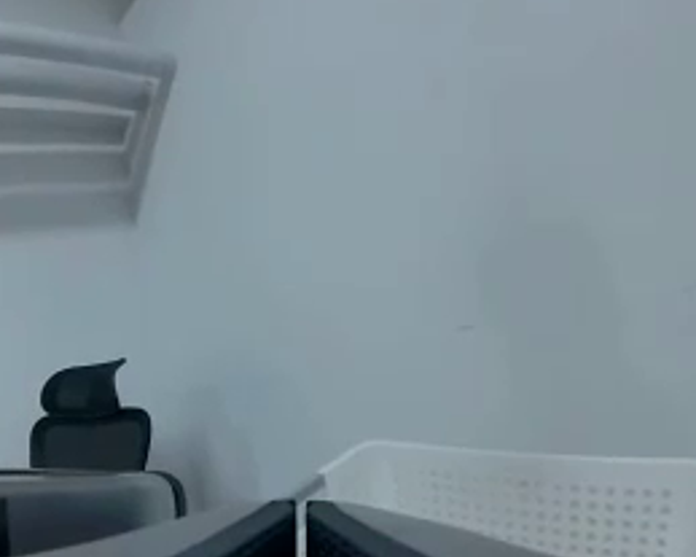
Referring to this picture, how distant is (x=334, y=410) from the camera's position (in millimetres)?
979

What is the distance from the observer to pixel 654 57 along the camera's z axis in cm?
50.7

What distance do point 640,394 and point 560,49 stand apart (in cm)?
56.8

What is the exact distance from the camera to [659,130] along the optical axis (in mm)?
524

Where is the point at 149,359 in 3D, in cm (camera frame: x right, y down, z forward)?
(-79.5, 32.3, 149.6)

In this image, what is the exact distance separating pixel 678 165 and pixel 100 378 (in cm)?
133.5

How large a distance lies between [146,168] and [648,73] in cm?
149.4

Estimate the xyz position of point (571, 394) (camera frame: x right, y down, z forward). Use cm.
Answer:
(38.6, 19.5, 64.7)

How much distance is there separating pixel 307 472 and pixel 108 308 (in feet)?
3.186

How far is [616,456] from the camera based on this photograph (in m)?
0.600

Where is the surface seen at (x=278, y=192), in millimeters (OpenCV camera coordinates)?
(-174, -217, 1001)

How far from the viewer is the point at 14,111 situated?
1.094m

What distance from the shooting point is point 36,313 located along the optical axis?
3.868ft

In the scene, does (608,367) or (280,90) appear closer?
(608,367)

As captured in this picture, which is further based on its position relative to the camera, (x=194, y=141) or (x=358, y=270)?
(x=194, y=141)

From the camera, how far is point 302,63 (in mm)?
899

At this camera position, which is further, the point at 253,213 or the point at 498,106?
the point at 253,213

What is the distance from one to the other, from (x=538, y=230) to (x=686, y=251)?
233 mm

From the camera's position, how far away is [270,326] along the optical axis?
1082 millimetres

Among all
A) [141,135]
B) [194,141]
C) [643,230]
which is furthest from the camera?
[141,135]

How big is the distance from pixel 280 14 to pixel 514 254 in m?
0.797

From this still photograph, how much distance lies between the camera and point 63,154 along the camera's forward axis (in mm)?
1303

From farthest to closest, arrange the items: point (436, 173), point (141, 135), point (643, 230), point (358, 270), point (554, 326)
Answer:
point (141, 135) > point (358, 270) > point (436, 173) > point (554, 326) > point (643, 230)
